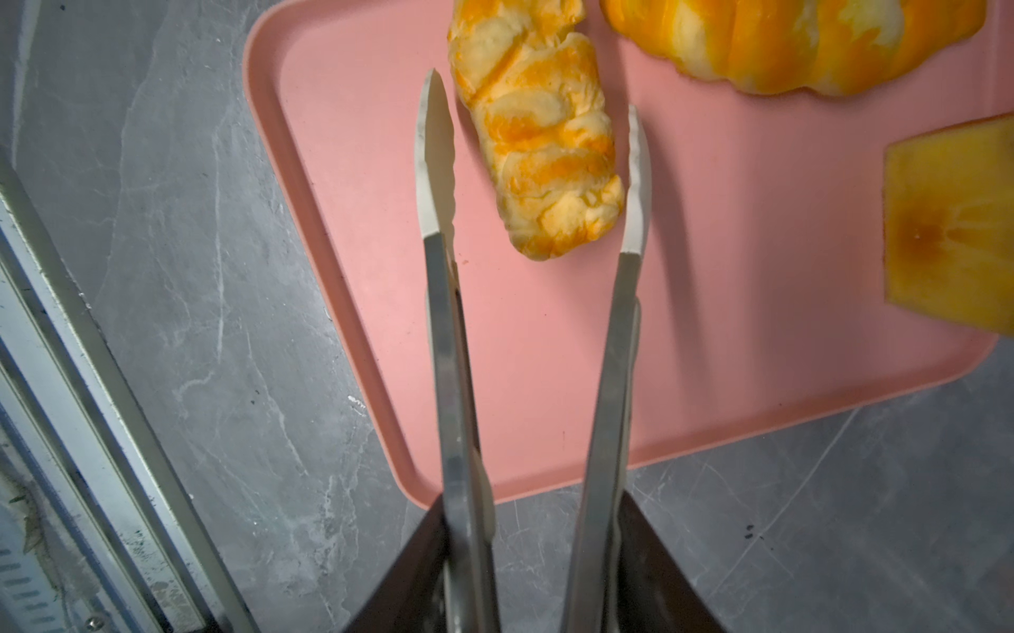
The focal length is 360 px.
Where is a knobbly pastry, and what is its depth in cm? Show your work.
Position in the image: (523, 62)
Edge pixels: (478, 135), (604, 105)
Size in the image = sqrt((604 - 478)**2 + (135 - 105)**2) = 130 px
Actual size ~ 5.5 cm
Depth = focal length * actual size / size in the image = 360 * 5.5 / 130 = 15.2 cm
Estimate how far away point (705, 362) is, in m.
0.22
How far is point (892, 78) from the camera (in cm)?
17.1
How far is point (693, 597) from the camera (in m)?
0.06
